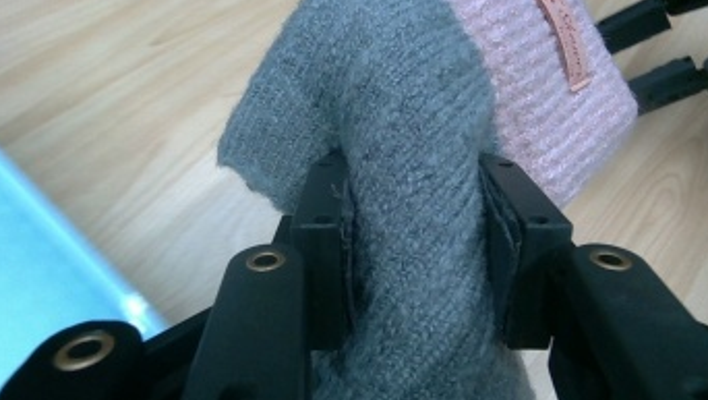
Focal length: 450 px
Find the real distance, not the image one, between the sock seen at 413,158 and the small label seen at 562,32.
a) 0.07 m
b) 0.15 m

a

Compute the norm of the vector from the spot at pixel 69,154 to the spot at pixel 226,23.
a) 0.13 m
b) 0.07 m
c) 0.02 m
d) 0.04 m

a

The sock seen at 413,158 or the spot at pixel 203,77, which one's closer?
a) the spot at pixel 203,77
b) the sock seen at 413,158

b

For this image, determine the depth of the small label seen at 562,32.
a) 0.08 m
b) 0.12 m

b

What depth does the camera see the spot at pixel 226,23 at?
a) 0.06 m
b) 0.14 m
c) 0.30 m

c

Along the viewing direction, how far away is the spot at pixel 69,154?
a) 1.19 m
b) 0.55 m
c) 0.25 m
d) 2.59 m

c

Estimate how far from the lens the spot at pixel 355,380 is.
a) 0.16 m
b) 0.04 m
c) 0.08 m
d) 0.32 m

c

